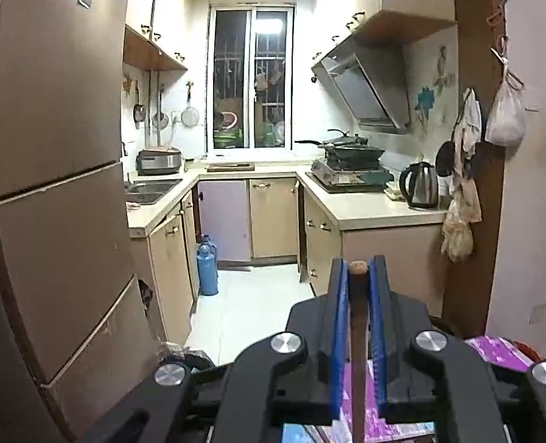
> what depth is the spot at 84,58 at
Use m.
About 0.73m.
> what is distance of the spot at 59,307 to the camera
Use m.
About 0.66m from the camera.
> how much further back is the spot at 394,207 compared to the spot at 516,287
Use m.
By about 0.33m.
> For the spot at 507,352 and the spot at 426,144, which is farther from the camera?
The spot at 426,144 sits farther back.
